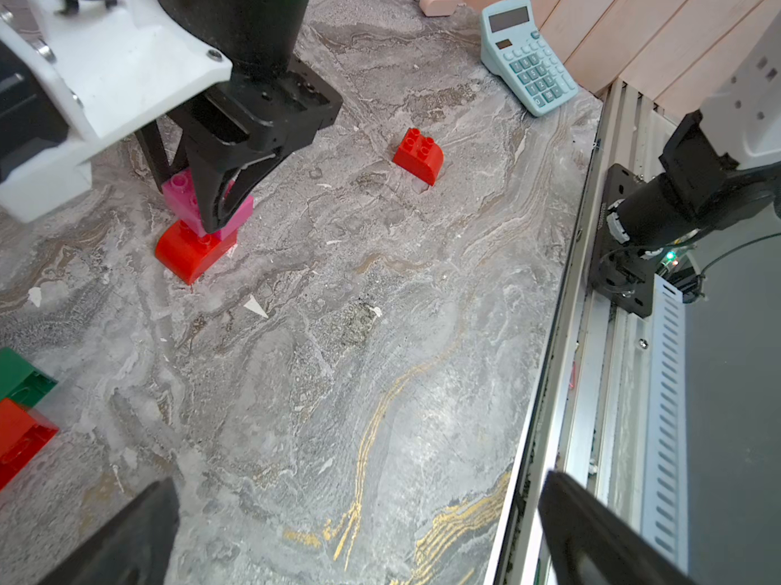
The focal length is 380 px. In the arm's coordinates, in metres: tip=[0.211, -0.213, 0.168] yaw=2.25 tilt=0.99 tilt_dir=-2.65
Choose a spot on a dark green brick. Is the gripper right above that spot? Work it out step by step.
Dark green brick: pixel (5, 379)
Going straight down, the gripper lands at: (289, 495)
Gap right in the picture ≈ -0.146 m
Gap up in the picture ≈ 0.047 m
Picture right, in the arm's axes = (cos(yaw), sin(yaw)) = (cos(2.25), sin(2.25)) = (-0.628, 0.778)
Picture up, in the arm's axes = (-sin(yaw), cos(yaw)) = (-0.778, -0.628)
Move = gap right * picture right + gap up * picture up = -0.146 * (-0.628, 0.778) + 0.047 * (-0.778, -0.628) = (0.055, -0.143) m
Goal = tip + move = (0.211, -0.213) + (0.055, -0.143) = (0.266, -0.356) m
Distance to move = sqrt(0.055^2 + (-0.143)^2) = 0.153 m
Lined up (within 0.02 m)? 0.153 >= 0.02, so no
